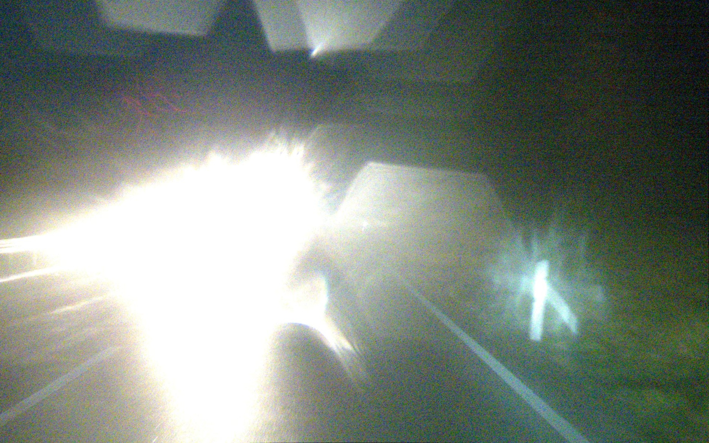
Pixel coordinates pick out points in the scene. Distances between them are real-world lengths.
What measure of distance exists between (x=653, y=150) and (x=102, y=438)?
21852 mm

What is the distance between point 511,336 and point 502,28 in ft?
65.4

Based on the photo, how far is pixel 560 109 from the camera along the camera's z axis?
40.5m

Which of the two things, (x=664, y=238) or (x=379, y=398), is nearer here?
(x=379, y=398)

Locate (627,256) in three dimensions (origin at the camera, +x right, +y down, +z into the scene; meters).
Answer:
(4.74, 0.66, 21.77)

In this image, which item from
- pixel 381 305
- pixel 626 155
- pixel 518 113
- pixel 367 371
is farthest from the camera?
pixel 518 113

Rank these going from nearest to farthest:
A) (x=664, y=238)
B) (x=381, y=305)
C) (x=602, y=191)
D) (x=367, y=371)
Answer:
(x=367, y=371)
(x=381, y=305)
(x=664, y=238)
(x=602, y=191)

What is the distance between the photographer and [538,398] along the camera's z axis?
9871 millimetres

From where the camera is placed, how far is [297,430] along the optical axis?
8.39 m

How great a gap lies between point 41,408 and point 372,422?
2.46m

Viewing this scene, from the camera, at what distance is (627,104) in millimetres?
28865

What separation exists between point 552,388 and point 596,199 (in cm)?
2418

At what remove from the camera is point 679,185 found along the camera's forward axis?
28954mm

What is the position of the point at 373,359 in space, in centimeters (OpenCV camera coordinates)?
(20, 137, 1219)

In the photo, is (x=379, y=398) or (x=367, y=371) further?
(x=367, y=371)

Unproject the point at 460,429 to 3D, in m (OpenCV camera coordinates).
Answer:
(0.73, 1.42, 8.55)

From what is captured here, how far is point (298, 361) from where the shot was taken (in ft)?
39.5

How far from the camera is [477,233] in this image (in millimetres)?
41933

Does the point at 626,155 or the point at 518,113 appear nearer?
the point at 626,155

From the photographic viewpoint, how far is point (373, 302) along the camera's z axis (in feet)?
62.6

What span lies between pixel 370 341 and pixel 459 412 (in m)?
4.57

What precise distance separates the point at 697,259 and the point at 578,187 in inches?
773

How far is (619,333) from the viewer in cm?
1422
